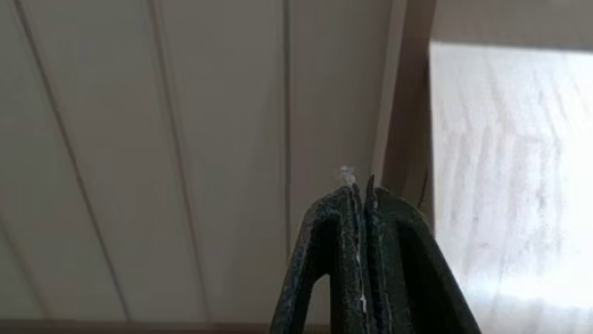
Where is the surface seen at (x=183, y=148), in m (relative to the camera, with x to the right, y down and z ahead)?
(-0.131, -0.020, 0.865)

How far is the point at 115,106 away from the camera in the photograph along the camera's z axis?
2.700 feet

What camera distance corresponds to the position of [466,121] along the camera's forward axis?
441 mm

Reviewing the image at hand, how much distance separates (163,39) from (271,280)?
0.442 m

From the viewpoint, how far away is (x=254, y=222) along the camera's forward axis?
0.968 meters

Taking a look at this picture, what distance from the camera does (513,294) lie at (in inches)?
14.92

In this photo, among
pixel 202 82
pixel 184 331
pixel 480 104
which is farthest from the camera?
pixel 184 331

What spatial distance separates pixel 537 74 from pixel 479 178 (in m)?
0.099

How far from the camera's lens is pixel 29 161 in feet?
2.961

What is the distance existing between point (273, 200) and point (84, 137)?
23.8 cm

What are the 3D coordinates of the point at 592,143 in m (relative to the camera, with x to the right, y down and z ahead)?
(0.172, -0.013, 0.433)

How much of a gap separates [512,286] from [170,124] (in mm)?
535

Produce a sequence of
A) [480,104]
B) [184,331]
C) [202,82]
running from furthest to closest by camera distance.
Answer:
1. [184,331]
2. [202,82]
3. [480,104]

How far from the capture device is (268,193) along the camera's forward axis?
0.919 metres

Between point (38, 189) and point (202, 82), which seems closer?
point (202, 82)

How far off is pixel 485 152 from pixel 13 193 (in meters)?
0.709

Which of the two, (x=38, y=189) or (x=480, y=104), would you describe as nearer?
(x=480, y=104)

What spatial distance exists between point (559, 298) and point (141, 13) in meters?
0.498

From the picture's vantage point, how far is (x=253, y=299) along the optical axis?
1.121 metres

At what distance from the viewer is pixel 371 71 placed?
75.5 cm

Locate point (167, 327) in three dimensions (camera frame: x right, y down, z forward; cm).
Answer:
(-21.2, 26.6, 120.1)

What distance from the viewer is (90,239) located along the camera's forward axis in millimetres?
1022
